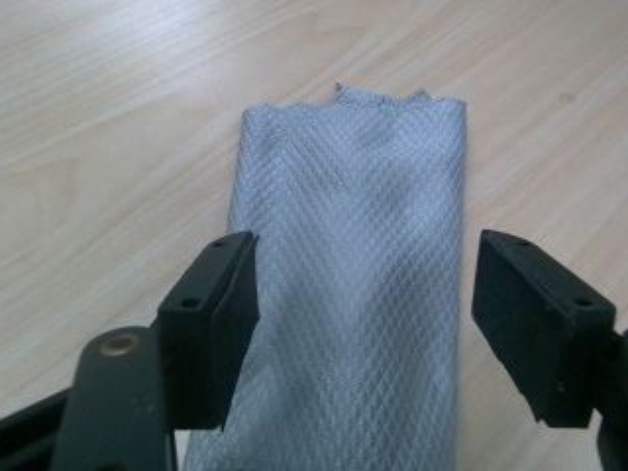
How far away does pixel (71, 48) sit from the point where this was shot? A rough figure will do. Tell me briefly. Looks like 19 centimeters.
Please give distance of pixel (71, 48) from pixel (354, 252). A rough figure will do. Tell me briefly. Just about 16 centimeters.
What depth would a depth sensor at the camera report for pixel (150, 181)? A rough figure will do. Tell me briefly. Close to 16 centimeters.
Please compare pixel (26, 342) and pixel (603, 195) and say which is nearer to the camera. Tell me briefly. Pixel (26, 342) is the nearer one.
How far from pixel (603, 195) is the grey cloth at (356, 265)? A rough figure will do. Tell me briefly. About 10 centimeters.
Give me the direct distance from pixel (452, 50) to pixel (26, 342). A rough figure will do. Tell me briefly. Estimated: 20 centimeters.
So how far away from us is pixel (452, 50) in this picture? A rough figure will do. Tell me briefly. Maybe 19 centimeters.
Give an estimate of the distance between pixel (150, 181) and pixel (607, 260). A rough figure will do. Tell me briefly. My estimate is 16 centimeters.
